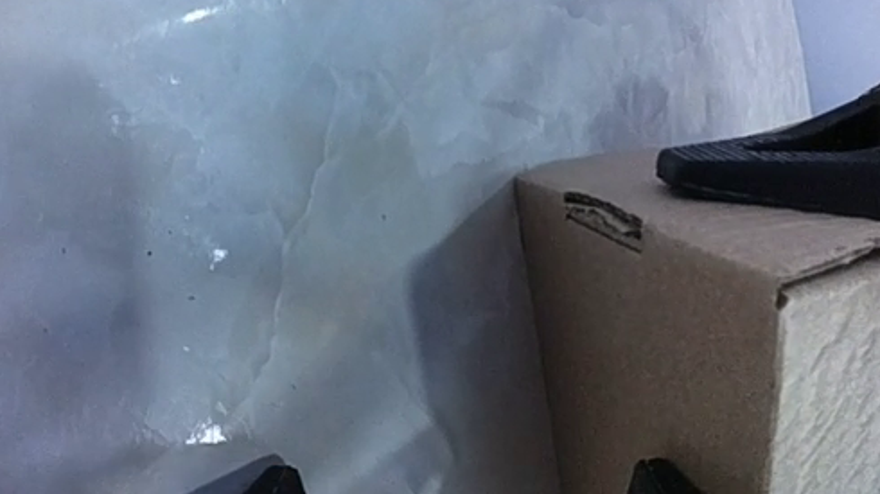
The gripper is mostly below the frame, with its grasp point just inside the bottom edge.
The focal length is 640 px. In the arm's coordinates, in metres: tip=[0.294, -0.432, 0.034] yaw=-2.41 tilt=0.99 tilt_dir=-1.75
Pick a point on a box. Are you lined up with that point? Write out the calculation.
Box: pixel (809, 358)
Spot straight below the gripper: (465, 492)
Offset right in the picture ≈ -0.002 m
Offset up in the picture ≈ 0.027 m
Picture right, in the arm's axes = (cos(yaw), sin(yaw)) = (cos(-2.41), sin(-2.41)) = (-0.744, -0.668)
Picture up, in the arm's axes = (-sin(yaw), cos(yaw)) = (0.668, -0.744)
Move = offset right * picture right + offset up * picture up = -0.002 * (-0.744, -0.668) + 0.027 * (0.668, -0.744) = (0.020, -0.019) m
New position = tip + move = (0.294, -0.432) + (0.020, -0.019) = (0.314, -0.451) m
Distance to move = sqrt(0.020^2 + (-0.019)^2) = 0.028 m
Lined up (within 0.02 m)? 0.028 >= 0.02, so no
